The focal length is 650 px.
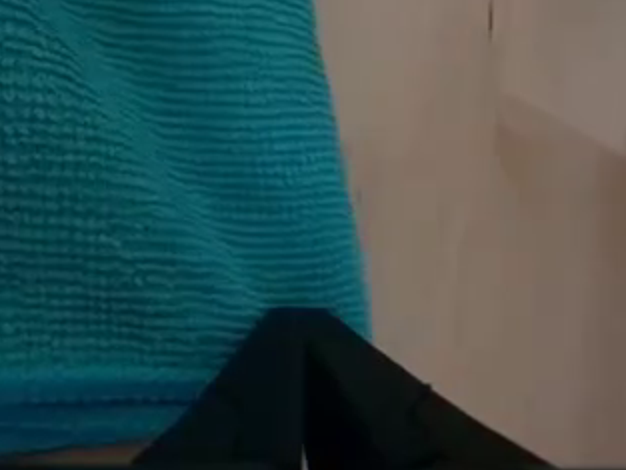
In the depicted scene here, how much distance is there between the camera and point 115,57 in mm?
98

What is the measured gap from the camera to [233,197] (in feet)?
0.345

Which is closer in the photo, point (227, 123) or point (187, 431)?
point (187, 431)

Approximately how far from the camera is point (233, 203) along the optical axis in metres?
0.105

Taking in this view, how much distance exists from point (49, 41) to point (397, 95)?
7.4cm

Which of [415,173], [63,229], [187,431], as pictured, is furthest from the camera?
[415,173]

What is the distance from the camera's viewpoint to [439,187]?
0.141 meters

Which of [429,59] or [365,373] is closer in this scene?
[365,373]

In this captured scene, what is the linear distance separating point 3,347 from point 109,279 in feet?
0.055

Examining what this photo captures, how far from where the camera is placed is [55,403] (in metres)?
0.089

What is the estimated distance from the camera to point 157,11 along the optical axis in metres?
0.100

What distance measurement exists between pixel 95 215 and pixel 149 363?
0.023m

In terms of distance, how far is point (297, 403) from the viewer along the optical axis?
72 mm

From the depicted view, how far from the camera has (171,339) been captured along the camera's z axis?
9.5cm

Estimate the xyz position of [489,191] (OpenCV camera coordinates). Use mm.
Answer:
(38, -10, 148)

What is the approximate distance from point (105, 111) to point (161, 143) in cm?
1.1

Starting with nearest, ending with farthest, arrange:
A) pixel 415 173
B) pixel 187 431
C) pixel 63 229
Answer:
1. pixel 187 431
2. pixel 63 229
3. pixel 415 173

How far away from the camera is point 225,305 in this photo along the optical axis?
0.099 m

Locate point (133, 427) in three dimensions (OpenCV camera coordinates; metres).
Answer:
(-0.027, 0.029, 0.095)

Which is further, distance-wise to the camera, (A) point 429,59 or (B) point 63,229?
(A) point 429,59

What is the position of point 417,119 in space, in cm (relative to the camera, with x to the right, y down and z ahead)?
(2.2, -2.4, 13.9)

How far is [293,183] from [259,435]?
5.4 cm

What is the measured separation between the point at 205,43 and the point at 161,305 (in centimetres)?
4.3
